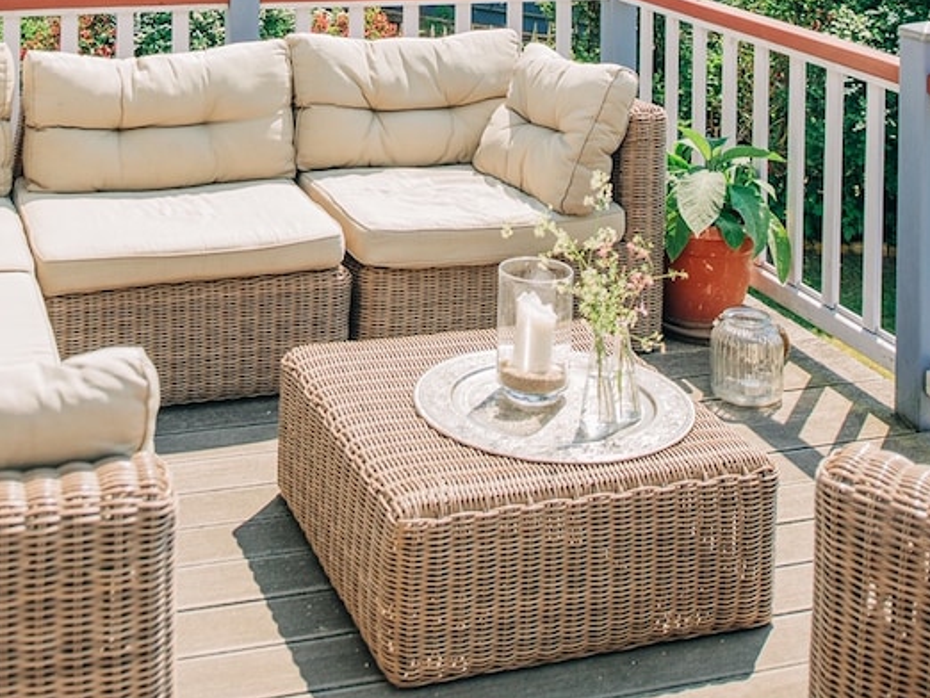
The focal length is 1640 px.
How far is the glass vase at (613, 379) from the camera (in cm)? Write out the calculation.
Endpoints: (604, 332), (604, 438)
Real size ≈ 20.5 cm
Size in the image = 438 - 332 = 106 px
Depth = focal length · real size / size in the image = 1640 · 20.5 / 106 = 317.2 cm
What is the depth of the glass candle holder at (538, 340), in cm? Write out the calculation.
Endpoints: (534, 256), (530, 406)
Real size ≈ 29.0 cm
Size in the image = √((534 - 530)² + (406 - 256)²) = 150 px
Depth = focal length · real size / size in the image = 1640 · 29.0 / 150 = 317.1 cm
